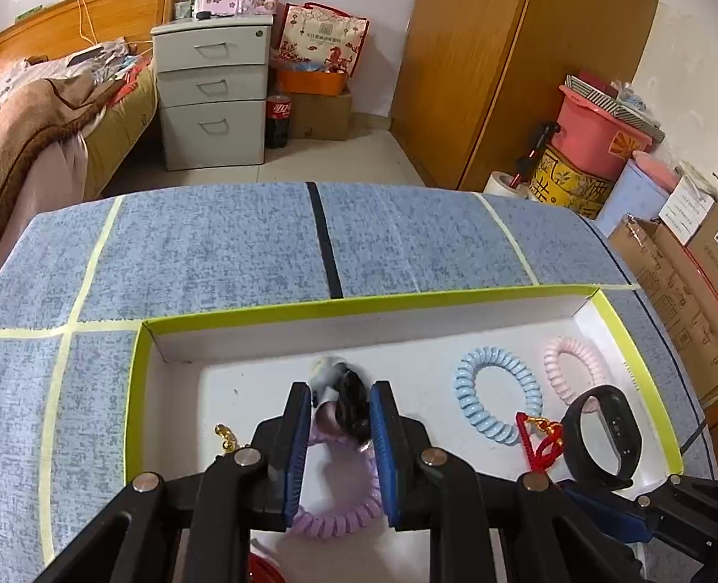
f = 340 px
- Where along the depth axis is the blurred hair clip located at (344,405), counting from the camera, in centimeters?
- The depth is 12.7 cm.
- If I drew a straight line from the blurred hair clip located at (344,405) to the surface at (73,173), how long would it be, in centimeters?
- Looks like 72.3 cm.
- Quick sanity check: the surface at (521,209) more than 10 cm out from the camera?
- yep
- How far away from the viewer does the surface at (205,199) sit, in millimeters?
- 225 mm from the camera.
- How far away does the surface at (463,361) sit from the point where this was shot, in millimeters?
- Looks like 169 mm.
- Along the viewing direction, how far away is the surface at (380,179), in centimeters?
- About 128.5 cm from the camera.
